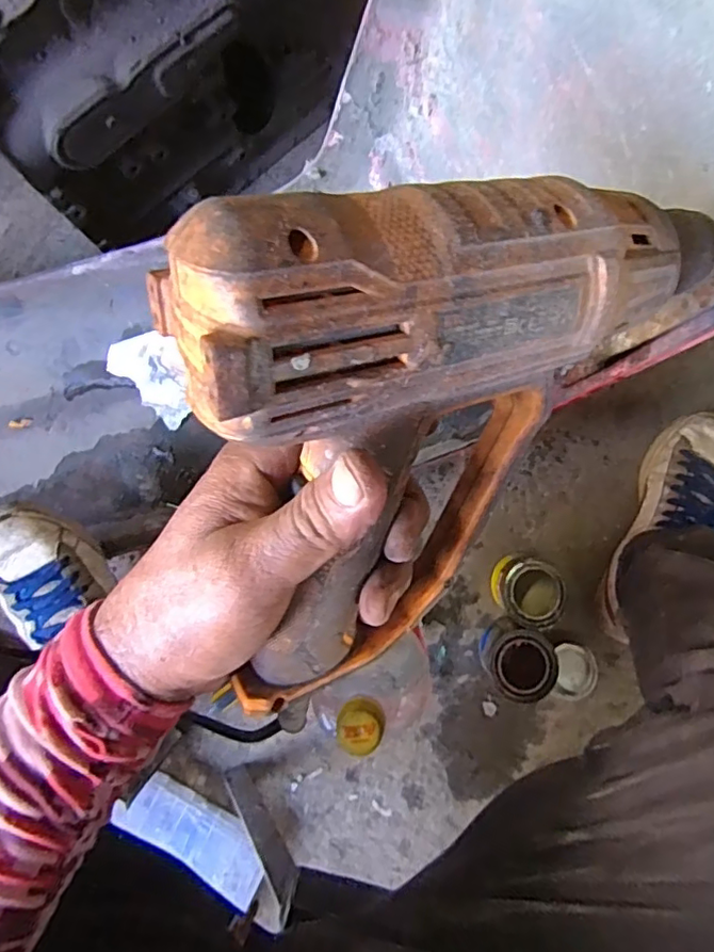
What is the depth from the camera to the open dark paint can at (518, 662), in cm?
66.0
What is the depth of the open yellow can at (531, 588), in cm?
67.3
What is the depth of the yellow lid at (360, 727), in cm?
37.4
